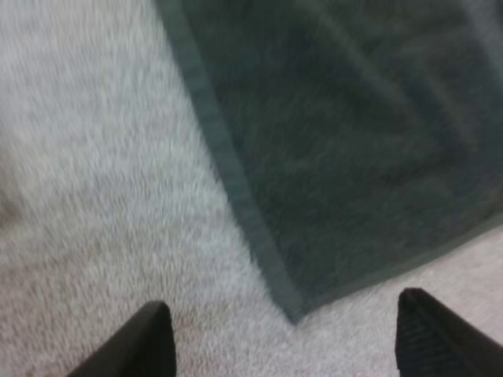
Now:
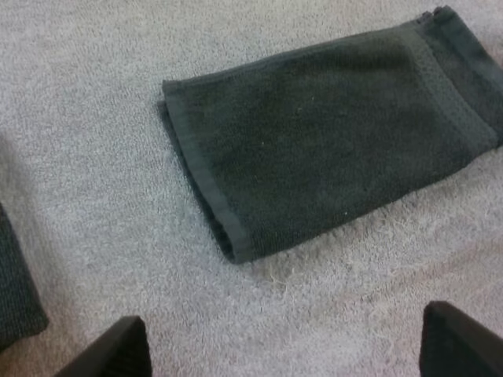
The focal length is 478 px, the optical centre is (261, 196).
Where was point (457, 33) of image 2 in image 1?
out of view
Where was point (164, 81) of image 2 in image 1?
out of view
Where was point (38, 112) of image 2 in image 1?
out of view
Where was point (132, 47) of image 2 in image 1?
out of view
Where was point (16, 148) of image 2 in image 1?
out of view
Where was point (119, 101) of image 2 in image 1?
out of view
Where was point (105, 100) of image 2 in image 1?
out of view
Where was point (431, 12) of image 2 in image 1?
out of view
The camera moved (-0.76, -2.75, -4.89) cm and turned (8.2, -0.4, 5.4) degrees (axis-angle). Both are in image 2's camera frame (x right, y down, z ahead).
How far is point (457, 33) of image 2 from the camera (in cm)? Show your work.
Same point in image 1: out of view, so can't triangulate
Estimated depth ~ 38.0 cm
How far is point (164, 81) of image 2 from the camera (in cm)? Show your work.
Same point in image 1: out of view, so can't triangulate
Estimated depth ~ 31.7 cm
